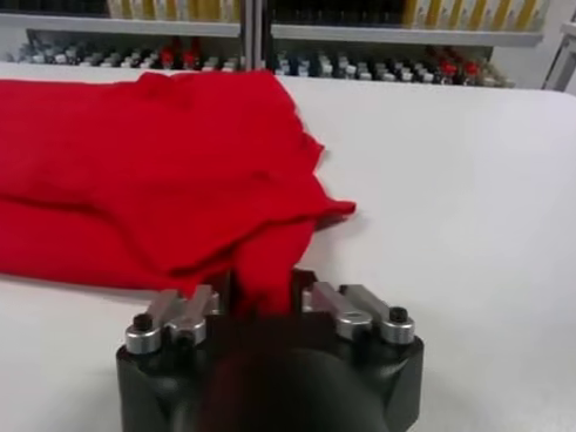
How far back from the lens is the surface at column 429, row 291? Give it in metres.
Approximately 0.239 m.
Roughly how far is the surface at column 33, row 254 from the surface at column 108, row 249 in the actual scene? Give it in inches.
1.8 in
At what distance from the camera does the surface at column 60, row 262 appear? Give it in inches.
9.1 in or so.
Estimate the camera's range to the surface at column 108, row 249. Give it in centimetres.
Estimated at 24.5 cm.
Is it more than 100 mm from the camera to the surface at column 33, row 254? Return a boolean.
true
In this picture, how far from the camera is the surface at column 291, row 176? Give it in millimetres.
Approximately 323 mm.
